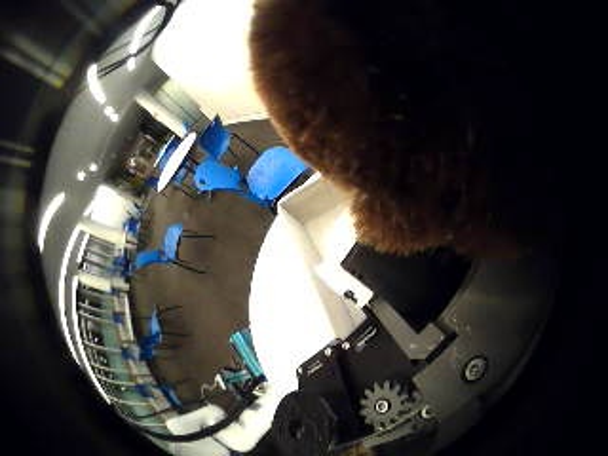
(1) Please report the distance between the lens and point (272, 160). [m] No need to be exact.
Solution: 1.1 metres
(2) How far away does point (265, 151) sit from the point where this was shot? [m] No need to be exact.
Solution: 2.1 metres
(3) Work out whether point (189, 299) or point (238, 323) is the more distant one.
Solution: point (189, 299)
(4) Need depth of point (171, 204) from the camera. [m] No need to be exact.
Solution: 2.8 metres
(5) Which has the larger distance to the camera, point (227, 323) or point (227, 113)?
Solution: point (227, 113)
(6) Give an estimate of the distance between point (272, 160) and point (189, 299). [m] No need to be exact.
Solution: 2.2 metres
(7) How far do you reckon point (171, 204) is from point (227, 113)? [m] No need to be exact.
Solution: 2.7 metres
